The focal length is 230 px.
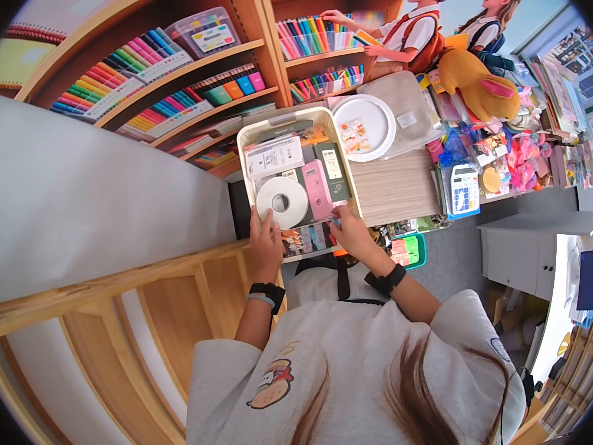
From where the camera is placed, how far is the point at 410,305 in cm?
34.3

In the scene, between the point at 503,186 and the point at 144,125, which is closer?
the point at 144,125

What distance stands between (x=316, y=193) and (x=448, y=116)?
460 millimetres

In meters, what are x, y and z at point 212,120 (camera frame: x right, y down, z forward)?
(-0.264, -0.318, 0.626)

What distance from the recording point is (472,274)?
1.30 meters

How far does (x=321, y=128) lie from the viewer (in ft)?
1.94

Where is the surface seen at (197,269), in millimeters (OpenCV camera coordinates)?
(-214, 102, 453)

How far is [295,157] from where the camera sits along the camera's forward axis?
52.3 cm

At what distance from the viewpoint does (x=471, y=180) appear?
1.716 ft

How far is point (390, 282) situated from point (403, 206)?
30.1 cm

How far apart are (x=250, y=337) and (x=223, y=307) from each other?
0.44 meters

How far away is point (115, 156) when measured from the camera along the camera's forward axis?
0.47m

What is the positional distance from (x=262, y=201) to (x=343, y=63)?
1.328ft

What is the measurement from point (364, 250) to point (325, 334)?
17.6cm

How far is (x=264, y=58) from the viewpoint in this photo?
0.38m

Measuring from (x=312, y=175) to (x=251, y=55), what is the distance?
12.10 inches

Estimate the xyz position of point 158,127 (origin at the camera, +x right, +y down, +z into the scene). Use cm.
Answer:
(-40.1, -27.2, 53.1)

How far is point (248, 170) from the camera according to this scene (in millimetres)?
547

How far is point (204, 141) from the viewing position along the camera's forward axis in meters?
0.75
